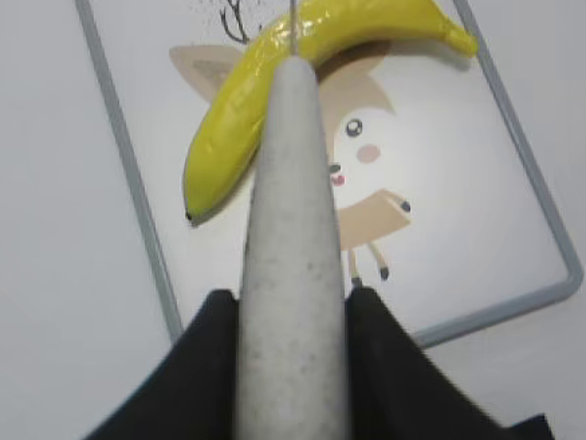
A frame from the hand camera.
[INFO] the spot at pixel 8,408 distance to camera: 36.3 cm
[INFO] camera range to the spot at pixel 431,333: 35.8 cm
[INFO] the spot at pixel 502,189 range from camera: 37.1 cm
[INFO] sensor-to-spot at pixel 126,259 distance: 37.6 cm
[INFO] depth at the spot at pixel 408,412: 7.9 cm
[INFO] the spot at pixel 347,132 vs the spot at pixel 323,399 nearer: the spot at pixel 323,399
